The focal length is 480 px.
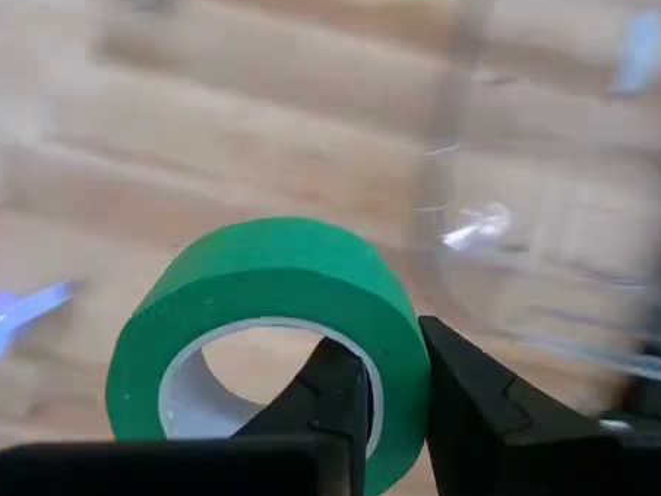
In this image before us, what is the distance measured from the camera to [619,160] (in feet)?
0.840

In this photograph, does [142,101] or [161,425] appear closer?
[161,425]

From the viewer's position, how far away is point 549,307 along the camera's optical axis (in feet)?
0.903

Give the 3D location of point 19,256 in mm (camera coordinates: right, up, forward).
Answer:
(-178, -5, 276)

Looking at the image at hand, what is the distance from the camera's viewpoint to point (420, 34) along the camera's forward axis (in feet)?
0.814

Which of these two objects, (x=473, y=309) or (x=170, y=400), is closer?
(x=170, y=400)

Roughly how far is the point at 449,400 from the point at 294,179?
0.203m

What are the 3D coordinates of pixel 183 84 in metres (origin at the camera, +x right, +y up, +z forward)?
(-0.078, 0.088, 0.256)

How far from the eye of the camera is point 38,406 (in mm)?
294

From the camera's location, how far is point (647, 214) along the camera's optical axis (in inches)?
10.28

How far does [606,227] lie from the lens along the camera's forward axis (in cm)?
26.4

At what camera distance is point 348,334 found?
8.2 cm

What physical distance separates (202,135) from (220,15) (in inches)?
2.45

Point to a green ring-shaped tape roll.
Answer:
[271,341]

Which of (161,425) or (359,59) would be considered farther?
(359,59)

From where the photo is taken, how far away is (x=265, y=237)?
0.297 feet

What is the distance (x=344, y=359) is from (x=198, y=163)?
0.684 ft

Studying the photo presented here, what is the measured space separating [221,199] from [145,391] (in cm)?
18.9
